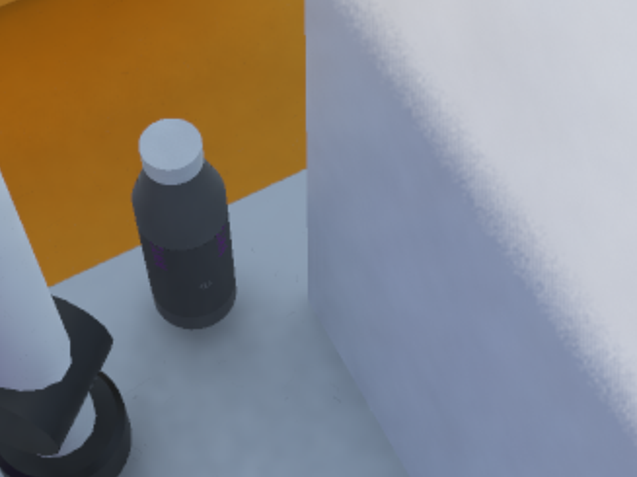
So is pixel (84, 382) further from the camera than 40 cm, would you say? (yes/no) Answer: Yes
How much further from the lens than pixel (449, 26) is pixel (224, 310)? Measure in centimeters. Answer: 33.5 cm
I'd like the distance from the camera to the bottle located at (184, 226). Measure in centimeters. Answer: 65.1 cm
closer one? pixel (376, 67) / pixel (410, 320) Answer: Pixel (376, 67)
